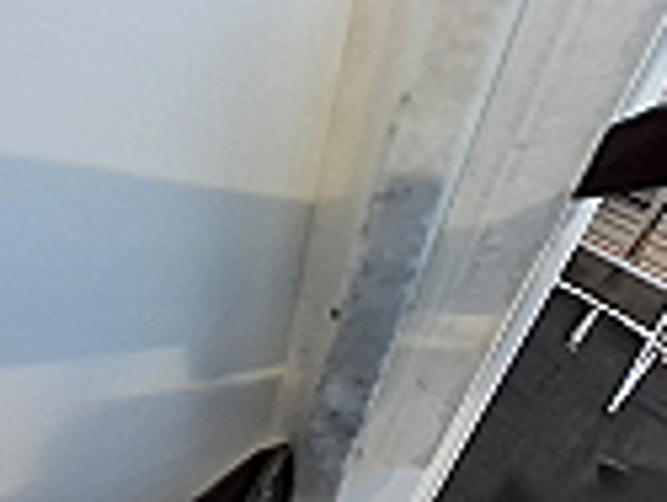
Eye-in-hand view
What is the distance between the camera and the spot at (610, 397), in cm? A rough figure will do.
159 centimetres.
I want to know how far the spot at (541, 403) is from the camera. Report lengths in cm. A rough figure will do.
Around 152 centimetres.
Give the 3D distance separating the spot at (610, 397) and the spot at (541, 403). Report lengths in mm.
I get 285 millimetres.
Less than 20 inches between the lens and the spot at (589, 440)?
nope
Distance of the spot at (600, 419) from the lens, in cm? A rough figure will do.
Somewhere near 150 centimetres.
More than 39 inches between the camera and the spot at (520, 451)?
yep
